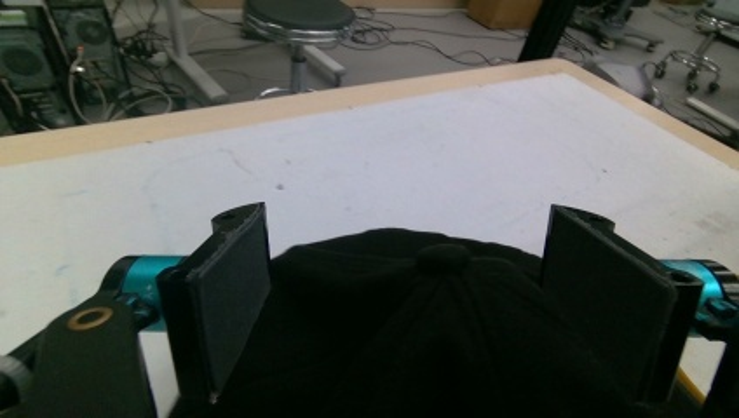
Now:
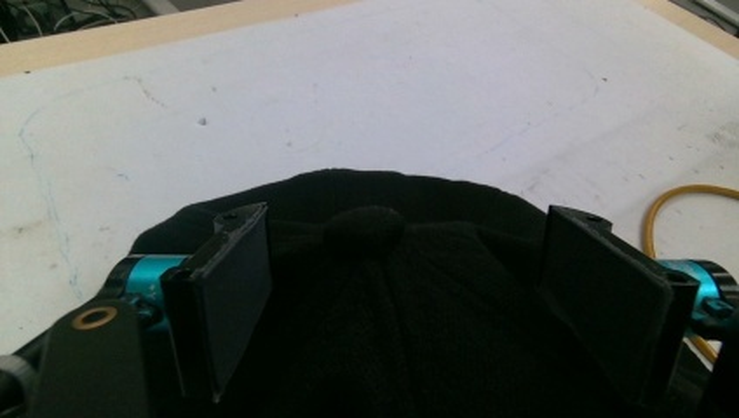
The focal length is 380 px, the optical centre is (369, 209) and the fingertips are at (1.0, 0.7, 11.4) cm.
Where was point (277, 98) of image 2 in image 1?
[338, 172]
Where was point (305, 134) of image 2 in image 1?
[361, 202]
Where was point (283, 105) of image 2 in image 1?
[342, 177]
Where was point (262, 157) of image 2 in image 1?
[327, 217]
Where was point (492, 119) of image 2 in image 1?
[511, 198]
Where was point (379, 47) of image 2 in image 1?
[417, 136]
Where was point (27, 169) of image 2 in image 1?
[149, 215]
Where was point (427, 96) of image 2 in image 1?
[458, 177]
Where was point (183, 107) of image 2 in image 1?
[265, 174]
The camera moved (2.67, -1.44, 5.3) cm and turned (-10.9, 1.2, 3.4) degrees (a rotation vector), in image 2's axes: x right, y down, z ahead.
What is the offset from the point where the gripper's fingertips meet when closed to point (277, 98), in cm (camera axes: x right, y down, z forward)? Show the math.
Same point in image 1: (338, 172)
Lens distortion: small
With the camera's turn undone = (338, 172) rotated by (10.9, -1.2, -3.4) degrees = (324, 99)
Disparity in x = 324 - 277 = 47 px
Pixels from centre = 324 - 369 = -45 px
Depth = (focal length · move right - pixels from centre · move ahead) / disparity = (380 · 2.67 - (-45) · 5.3) / 47 = (1014.6 - (-238.5)) / 47 = 1253.1 / 47 = 26.7 cm
Right of the camera = (x - centre x) · depth / focal length = (277 - 369) · 26.7 / 380 = -6.5 cm
Down from the camera = (y - centre y) · depth / focal length = (98 - 209) · 26.7 / 380 = -7.8 cm
Offset = (right, down, depth) - fingertips = (-6.5, -7.8, 26.7) - (1.0, 0.7, 11.4) = (-7.5, -8.5, 15.3) cm
If I closed now, would that point be between the fingertips? no
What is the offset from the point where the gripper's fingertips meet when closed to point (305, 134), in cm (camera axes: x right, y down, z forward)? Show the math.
Same point in image 1: (361, 202)
Lens distortion: small
With the camera's turn undone = (361, 202) rotated by (10.9, -1.2, -3.4) degrees = (350, 129)
Disparity in x = 350 - 305 = 45 px
Pixels from centre = 350 - 369 = -19 px
Depth = (focal length · move right - pixels from centre · move ahead) / disparity = (380 · 2.67 - (-19) · 5.3) / 45 = (1014.6 - (-100.7)) / 45 = 1115.3 / 45 = 24.8 cm
Right of the camera = (x - centre x) · depth / focal length = (305 - 369) · 24.8 / 380 = -4.2 cm
Down from the camera = (y - centre y) · depth / focal length = (134 - 209) · 24.8 / 380 = -4.9 cm
Offset = (right, down, depth) - fingertips = (-4.2, -4.9, 24.8) - (1.0, 0.7, 11.4) = (-5.2, -5.6, 13.4) cm
If I closed now, would that point be between the fingertips? no
